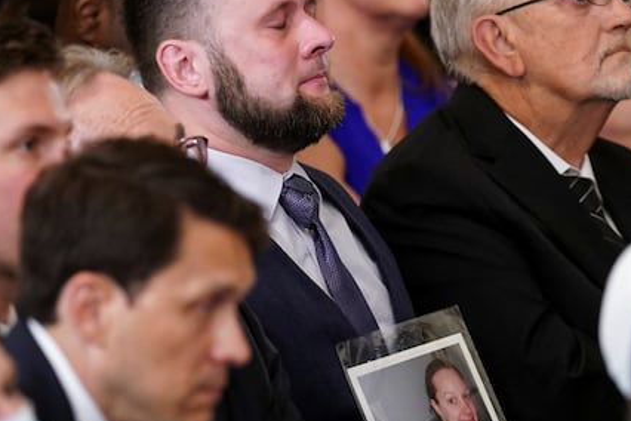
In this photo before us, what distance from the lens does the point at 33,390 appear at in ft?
16.6

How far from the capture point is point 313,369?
6919mm

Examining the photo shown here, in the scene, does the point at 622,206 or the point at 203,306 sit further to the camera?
the point at 622,206

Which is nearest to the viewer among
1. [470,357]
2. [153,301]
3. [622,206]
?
[153,301]

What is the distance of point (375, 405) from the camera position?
665cm

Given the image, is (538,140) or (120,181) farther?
(538,140)

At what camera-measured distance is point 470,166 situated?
776 cm

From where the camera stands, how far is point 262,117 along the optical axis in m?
7.39

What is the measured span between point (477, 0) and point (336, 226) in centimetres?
106

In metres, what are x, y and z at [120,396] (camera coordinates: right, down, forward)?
(-0.25, 0.24, 5.02)

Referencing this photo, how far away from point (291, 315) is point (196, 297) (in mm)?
1922

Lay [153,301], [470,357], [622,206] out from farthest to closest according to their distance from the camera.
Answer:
1. [622,206]
2. [470,357]
3. [153,301]

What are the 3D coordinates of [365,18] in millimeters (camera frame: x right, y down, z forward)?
(130, -502, 10241)

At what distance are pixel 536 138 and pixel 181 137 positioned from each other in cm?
159

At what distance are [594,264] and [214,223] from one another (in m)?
2.64

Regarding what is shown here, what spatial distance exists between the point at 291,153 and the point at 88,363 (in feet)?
7.99

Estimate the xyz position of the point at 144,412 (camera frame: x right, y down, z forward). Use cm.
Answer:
(-22, 26, 502)

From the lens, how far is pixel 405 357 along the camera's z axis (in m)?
6.77

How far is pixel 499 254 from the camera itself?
24.6 ft

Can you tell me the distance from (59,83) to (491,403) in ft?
3.59

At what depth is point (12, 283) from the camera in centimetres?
592

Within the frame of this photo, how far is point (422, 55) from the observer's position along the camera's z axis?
35.4 feet

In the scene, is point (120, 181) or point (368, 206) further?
point (368, 206)
